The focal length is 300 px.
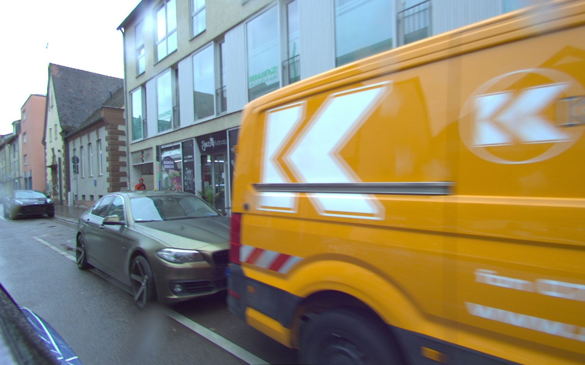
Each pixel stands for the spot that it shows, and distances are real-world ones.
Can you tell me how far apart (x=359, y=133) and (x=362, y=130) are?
0.16m

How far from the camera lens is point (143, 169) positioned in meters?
16.3

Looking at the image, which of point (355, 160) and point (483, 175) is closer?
point (483, 175)

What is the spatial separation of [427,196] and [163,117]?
13.5 metres

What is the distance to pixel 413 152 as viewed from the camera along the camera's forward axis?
5.13ft

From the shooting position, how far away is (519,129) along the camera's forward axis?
52.8 inches

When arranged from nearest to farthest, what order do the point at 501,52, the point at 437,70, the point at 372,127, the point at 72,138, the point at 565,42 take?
the point at 565,42 → the point at 501,52 → the point at 437,70 → the point at 372,127 → the point at 72,138

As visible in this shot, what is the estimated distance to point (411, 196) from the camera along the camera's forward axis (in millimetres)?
1615

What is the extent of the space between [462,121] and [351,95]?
606mm

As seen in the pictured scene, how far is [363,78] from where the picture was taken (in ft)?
5.95

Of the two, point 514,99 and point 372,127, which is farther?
point 372,127

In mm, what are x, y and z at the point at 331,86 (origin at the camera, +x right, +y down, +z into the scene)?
(276, -595, 1952)

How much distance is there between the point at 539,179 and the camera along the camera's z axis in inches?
49.8

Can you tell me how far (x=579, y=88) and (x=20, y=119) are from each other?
53.5m

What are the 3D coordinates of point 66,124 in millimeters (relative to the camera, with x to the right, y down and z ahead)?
(-18648, -4676, 25567)

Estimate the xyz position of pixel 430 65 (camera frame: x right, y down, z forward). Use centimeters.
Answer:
(75, -59, 160)

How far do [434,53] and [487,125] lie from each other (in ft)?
1.56

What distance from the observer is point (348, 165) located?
1.76 m

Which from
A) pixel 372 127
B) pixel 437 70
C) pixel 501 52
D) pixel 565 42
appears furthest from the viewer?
pixel 372 127

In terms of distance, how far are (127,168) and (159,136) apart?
13.0 feet

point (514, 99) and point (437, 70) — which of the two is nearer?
point (514, 99)

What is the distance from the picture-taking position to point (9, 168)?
54.8 meters

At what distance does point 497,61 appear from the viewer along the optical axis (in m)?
1.44
